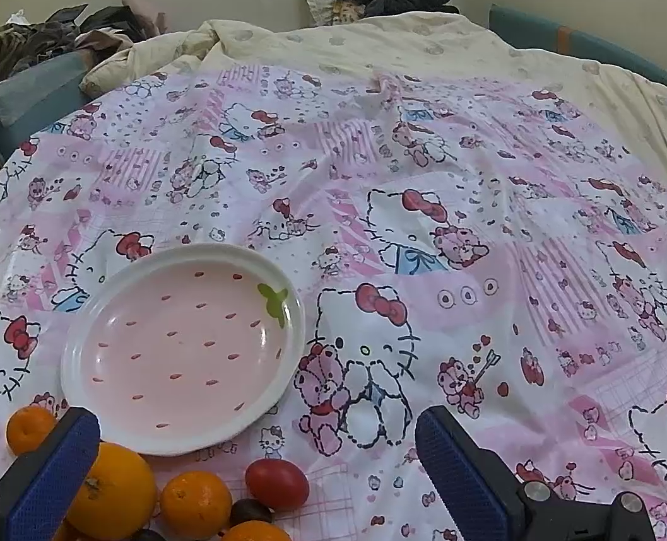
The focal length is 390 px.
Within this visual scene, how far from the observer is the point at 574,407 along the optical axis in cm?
24.5

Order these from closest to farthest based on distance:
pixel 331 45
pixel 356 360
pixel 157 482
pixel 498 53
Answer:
pixel 157 482
pixel 356 360
pixel 498 53
pixel 331 45

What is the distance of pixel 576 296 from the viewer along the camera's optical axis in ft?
1.013

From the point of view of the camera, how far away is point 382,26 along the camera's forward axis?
44.84 inches

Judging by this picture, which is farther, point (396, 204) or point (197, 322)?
point (396, 204)

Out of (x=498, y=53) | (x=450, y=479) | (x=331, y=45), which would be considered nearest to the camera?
(x=450, y=479)

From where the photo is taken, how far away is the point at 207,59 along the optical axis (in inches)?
30.17

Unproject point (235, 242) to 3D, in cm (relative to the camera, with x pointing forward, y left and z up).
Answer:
(38.1, 9.8, 2.9)

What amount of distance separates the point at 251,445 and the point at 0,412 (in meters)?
0.211

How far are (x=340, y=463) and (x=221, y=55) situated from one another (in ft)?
2.924

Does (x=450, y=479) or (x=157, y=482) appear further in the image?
(x=157, y=482)

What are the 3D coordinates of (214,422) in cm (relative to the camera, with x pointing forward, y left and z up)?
(23.6, 7.7, -10.1)

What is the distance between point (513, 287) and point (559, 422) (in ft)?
0.390

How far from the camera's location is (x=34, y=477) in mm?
57

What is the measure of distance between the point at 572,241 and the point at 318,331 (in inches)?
11.34

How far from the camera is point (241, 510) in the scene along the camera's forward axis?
18.8 cm

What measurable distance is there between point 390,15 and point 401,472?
149.1 cm

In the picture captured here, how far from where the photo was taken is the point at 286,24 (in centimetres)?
138.5

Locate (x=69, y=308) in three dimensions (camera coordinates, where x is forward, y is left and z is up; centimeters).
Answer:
(30.1, 24.4, -3.3)

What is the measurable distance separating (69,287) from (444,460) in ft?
1.248

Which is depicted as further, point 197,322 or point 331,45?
point 331,45

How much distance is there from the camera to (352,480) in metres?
0.213

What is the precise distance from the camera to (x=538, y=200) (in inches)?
16.53
